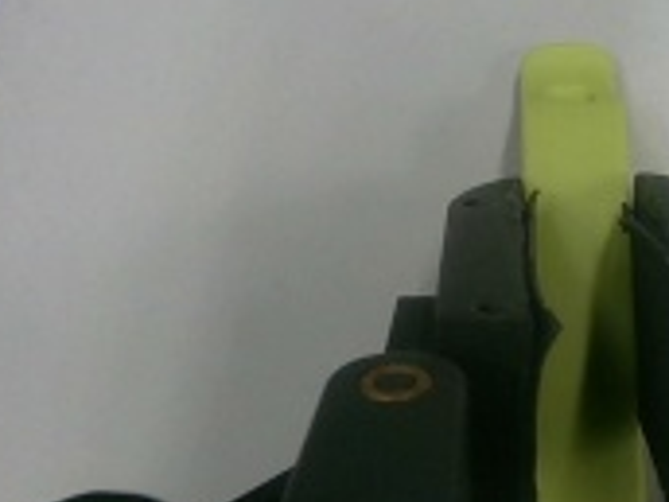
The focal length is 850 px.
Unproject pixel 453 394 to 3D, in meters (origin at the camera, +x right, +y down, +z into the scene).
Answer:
(0.010, 0.012, 0.070)

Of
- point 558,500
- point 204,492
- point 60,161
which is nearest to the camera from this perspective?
point 558,500

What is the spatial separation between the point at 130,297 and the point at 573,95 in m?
0.066

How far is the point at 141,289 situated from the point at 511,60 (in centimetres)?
6.1

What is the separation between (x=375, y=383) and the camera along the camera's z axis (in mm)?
73

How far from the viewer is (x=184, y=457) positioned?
114mm

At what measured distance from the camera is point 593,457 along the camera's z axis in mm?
85

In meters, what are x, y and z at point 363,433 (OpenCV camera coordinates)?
(0.002, 0.014, 0.067)

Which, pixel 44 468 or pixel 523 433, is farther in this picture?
pixel 44 468

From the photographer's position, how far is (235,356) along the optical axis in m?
0.117

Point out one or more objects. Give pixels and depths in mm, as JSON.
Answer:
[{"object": "small yellow-green clip", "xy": [581, 289], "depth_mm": 89}]

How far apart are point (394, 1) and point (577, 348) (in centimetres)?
6.5

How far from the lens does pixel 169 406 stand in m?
0.117

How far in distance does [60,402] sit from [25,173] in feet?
0.115

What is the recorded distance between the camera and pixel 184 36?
0.136m

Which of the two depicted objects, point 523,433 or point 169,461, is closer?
point 523,433

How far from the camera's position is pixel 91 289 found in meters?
0.126

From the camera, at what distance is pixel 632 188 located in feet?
0.301
